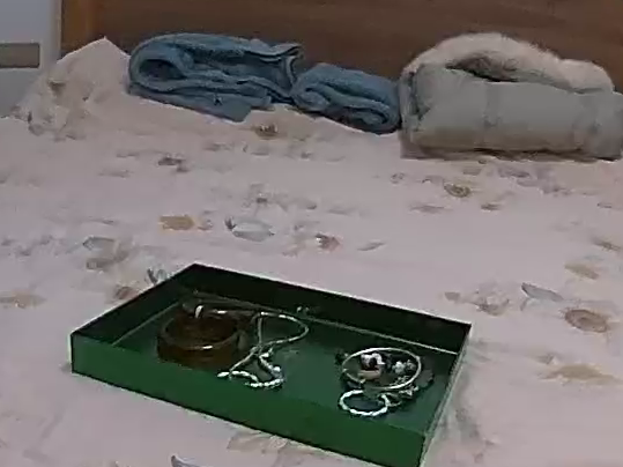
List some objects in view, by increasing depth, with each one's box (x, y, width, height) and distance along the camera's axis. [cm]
- silver necklace: [191, 299, 118, 92]; 61.7 cm
- brown wooden bracelet: [156, 309, 90, 63]; 65.5 cm
- blue blanket: [291, 64, 110, 70]; 166.4 cm
- blue blanket: [128, 32, 171, 89]; 168.0 cm

